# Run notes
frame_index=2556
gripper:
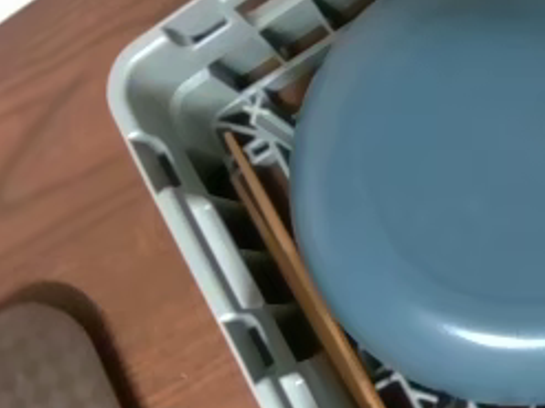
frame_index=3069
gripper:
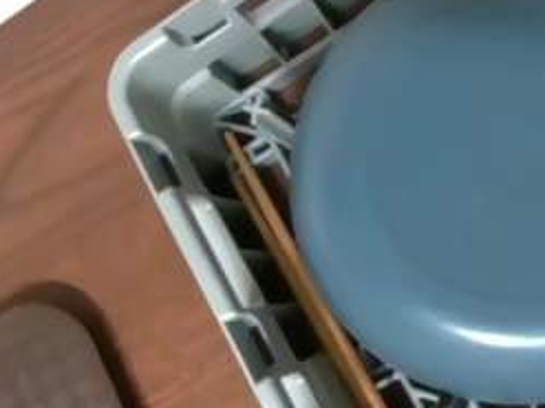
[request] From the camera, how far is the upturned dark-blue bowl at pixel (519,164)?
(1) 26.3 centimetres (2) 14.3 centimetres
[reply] (1) 26.3 centimetres
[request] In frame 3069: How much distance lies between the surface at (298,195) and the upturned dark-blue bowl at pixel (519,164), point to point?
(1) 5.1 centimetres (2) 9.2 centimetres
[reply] (2) 9.2 centimetres
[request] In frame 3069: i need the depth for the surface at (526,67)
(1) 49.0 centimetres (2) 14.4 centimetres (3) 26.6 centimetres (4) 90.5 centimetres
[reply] (3) 26.6 centimetres
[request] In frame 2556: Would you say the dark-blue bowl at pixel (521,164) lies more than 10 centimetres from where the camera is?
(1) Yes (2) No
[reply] (1) Yes
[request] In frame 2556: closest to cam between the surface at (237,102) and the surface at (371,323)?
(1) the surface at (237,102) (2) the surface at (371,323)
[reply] (2) the surface at (371,323)
